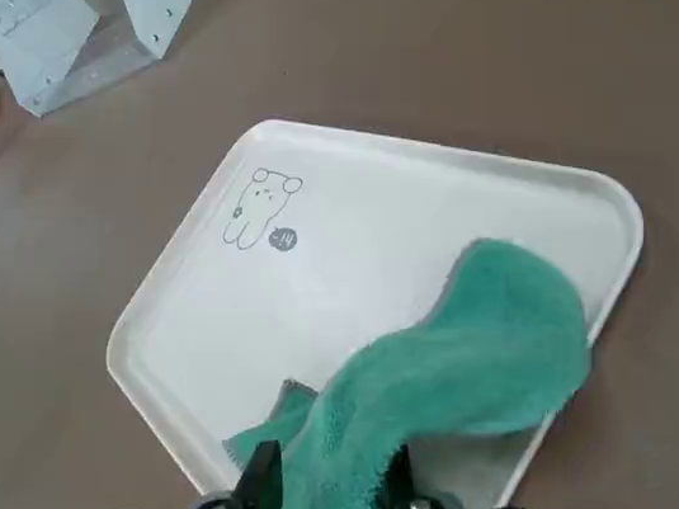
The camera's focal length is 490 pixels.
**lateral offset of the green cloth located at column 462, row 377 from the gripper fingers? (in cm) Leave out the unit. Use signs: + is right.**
+4.2

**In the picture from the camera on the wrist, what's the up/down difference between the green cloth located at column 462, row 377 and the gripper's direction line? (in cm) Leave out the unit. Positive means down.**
-2.6

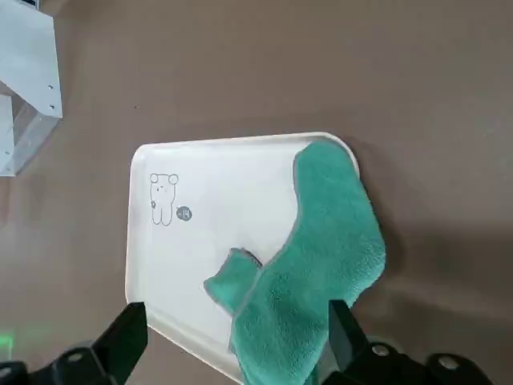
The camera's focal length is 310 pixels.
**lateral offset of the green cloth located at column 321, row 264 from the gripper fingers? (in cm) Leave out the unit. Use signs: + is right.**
+5.1

